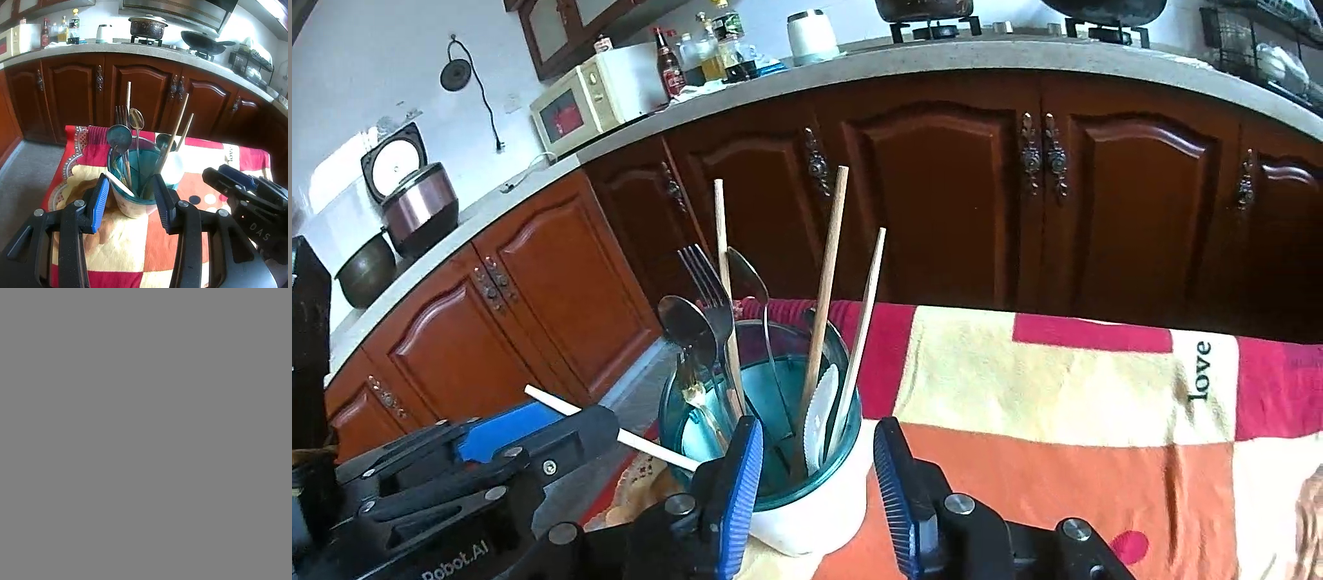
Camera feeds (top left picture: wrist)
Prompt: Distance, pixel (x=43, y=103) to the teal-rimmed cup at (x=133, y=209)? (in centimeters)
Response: 89.3 cm

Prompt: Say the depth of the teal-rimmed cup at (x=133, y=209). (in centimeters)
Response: 21.5 cm

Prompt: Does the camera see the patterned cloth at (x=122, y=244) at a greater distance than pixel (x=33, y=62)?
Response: no

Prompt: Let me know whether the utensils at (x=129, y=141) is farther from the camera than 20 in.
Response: no

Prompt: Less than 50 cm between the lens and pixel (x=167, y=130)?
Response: no

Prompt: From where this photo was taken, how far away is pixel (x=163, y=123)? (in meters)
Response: 0.850 m

